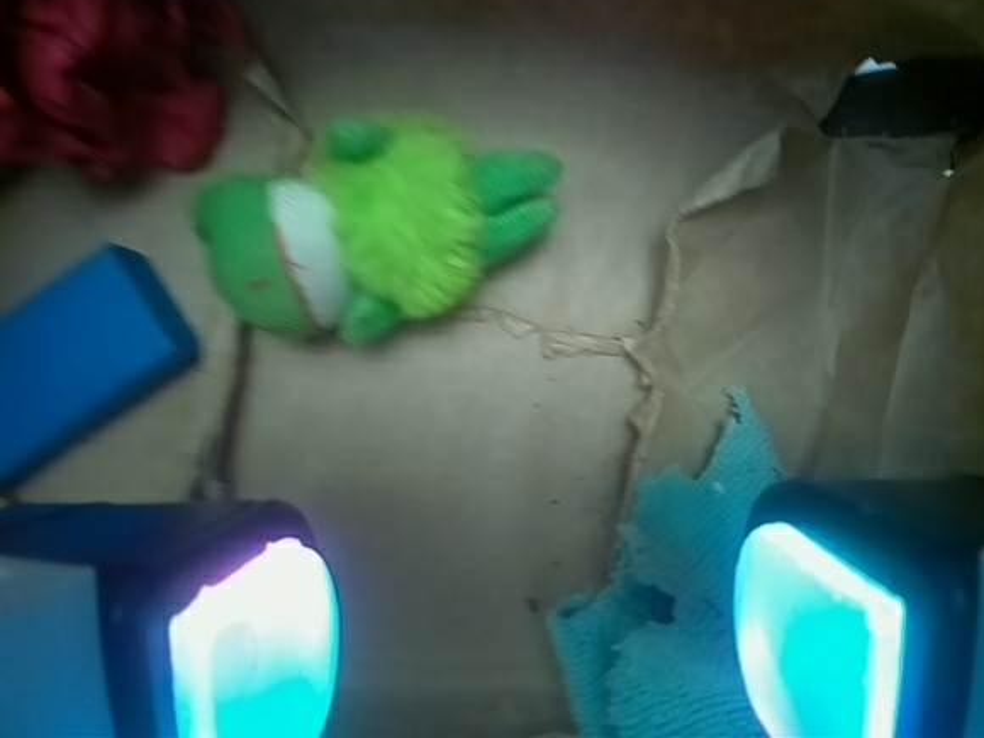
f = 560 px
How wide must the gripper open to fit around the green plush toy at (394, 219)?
Approx. 4.3 cm

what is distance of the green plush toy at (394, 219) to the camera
Approx. 11.3 cm

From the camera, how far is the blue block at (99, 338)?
Approx. 11.9 cm

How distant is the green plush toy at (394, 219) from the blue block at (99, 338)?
Approx. 7.2 cm

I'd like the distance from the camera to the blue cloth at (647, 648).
Approx. 11.0 cm

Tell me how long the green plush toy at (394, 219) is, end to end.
Approx. 7.5 cm

